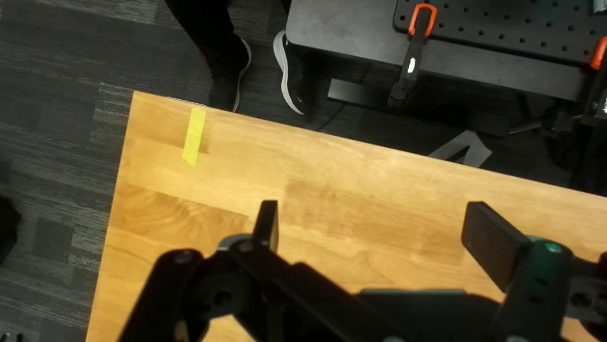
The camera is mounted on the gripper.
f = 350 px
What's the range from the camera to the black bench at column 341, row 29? Looks like 501 millimetres.
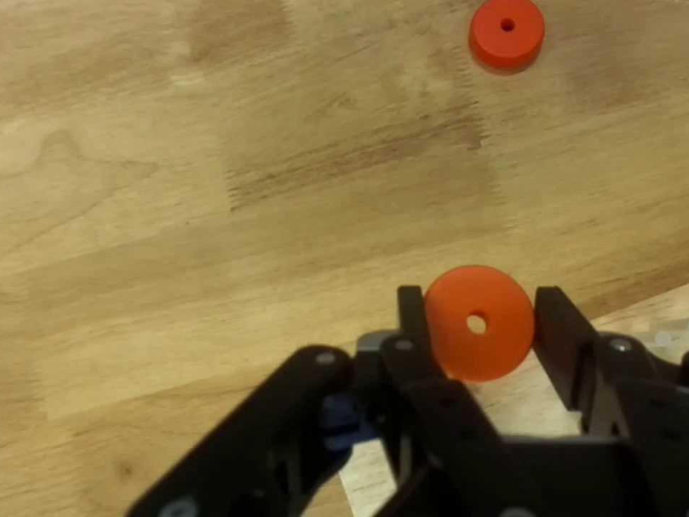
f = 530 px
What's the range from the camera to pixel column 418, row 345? Looks like 125 millimetres.
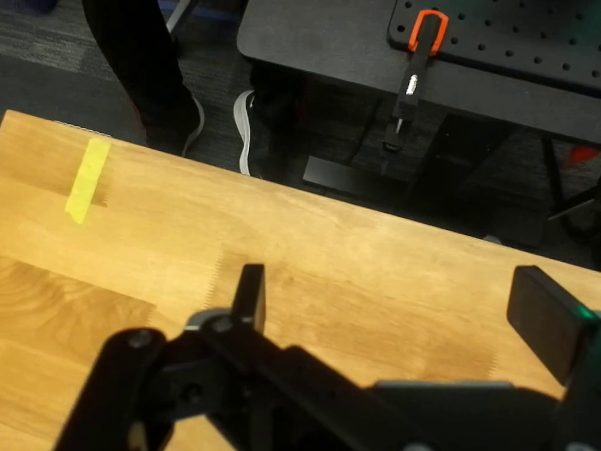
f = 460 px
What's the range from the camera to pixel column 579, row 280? Looks like 414 millimetres.
